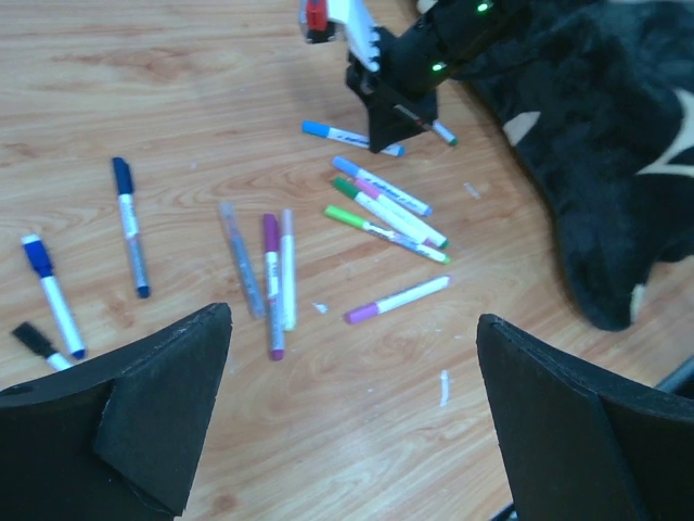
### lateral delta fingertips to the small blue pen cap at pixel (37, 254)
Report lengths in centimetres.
25.4 cm to the left.

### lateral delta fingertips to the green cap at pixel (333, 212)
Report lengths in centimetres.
2.5 cm to the left.

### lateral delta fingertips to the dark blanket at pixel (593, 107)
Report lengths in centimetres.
25.6 cm to the right.

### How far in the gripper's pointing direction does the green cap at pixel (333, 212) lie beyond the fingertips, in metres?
Around 0.240 m.

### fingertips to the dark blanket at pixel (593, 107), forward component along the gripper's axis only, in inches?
Around 13.8 in.

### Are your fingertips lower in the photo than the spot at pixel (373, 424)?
No.

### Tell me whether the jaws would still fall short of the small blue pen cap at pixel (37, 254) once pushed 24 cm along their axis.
No.

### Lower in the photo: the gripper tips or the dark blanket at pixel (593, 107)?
The gripper tips.

